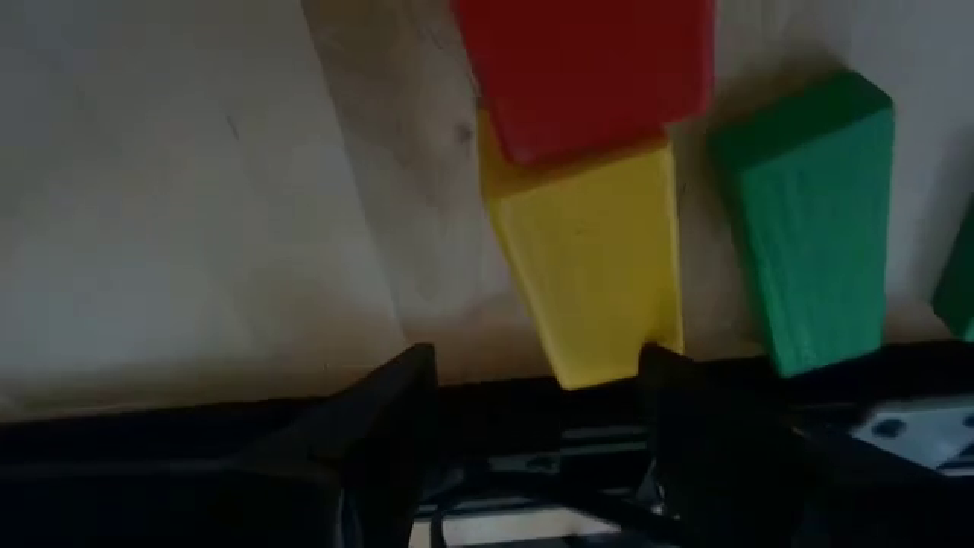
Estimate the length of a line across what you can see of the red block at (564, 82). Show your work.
Actual size ≈ 3.1 cm
Opposite edges: (478, 82), (712, 82)
Size in pixels = 712 − 478 = 234 px
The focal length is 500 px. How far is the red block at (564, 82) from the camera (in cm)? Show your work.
Depth = focal length × actual size ÷ size in pixels = 500 × 3.1 ÷ 234 = 6.6 cm
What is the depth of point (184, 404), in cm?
15.7
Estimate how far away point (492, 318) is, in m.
0.138
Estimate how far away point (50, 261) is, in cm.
11.1
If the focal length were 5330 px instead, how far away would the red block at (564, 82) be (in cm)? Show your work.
Depth = focal length × actual size ÷ size in pixels = 5330 × 3.1 ÷ 234 = 70.6 cm
